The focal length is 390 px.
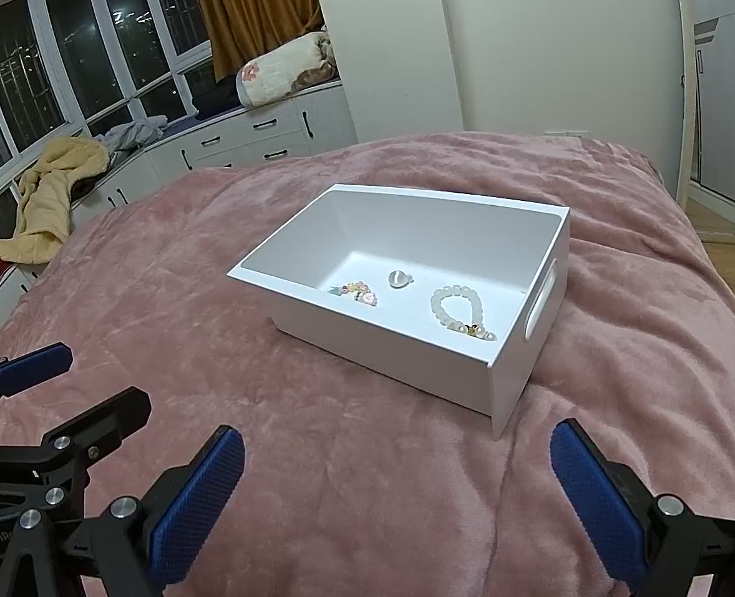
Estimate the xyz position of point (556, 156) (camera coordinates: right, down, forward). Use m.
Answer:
(0.301, -0.234, 0.535)

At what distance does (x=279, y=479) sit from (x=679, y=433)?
1.043 ft

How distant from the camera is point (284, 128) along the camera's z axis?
1.665 m

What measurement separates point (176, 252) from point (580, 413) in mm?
667

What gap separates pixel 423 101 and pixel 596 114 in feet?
2.039

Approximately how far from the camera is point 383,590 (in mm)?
208

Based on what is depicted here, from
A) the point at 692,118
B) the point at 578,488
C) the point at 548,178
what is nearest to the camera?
the point at 578,488

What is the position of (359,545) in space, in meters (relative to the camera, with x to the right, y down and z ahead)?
(-0.009, 0.180, 0.239)

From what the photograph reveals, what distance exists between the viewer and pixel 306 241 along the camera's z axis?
0.456 m

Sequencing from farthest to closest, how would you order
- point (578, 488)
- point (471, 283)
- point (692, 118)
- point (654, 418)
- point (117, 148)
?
point (117, 148), point (692, 118), point (471, 283), point (654, 418), point (578, 488)

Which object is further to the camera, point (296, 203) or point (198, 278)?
point (296, 203)

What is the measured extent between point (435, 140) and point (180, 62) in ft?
7.817

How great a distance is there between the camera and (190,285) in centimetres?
56.4

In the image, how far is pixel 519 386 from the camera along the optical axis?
280 mm

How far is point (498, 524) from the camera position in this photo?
0.218 meters

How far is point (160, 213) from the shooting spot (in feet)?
2.488

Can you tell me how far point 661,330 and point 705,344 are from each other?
44 mm

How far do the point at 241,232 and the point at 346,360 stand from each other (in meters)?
0.381

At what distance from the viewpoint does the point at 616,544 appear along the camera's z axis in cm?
6.0

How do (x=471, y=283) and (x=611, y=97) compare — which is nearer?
(x=471, y=283)

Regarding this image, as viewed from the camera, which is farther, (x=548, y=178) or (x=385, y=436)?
(x=548, y=178)

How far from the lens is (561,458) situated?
0.325 feet

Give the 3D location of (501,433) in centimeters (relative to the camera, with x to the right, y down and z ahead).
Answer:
(10.4, 10.5, 27.2)
